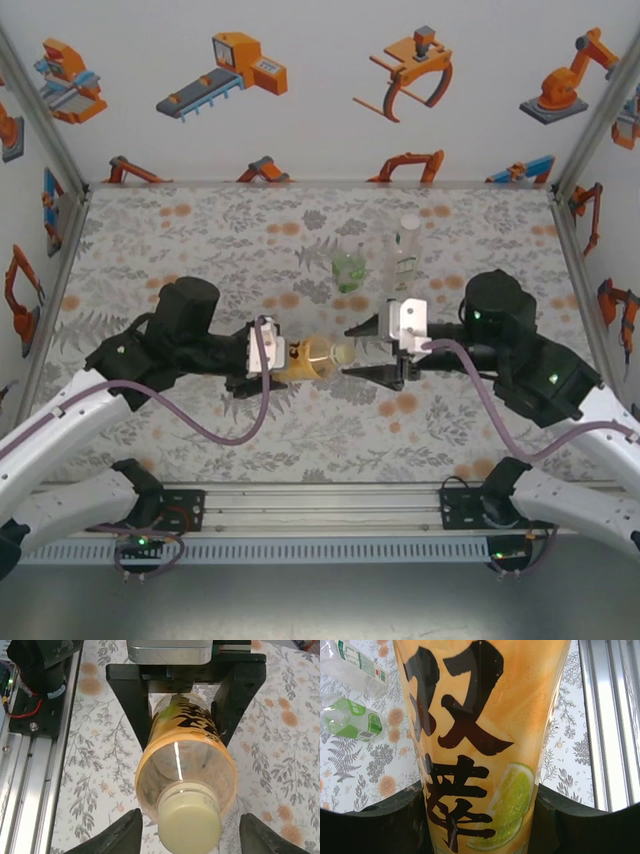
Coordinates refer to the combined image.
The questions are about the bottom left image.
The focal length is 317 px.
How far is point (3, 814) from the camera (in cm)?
42.1
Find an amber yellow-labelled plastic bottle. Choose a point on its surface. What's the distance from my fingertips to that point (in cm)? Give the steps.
Where the fingertips would meet: pixel (190, 819), depth ≈ 14.9 cm
Amber yellow-labelled plastic bottle: pixel (186, 759), depth ≈ 17.0 cm
Forward = object depth - fingertip depth = 17.0 - 14.9 = 2.1 cm
Right of the fingertips ≈ -0.2 cm
Down from the fingertips ≈ -2.9 cm
Total distance = √(forward² + right² + down²) = √(2.1² + (-0.2)² + (-2.9)²) = 3.6 cm
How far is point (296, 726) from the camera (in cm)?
66.9
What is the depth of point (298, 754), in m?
0.63
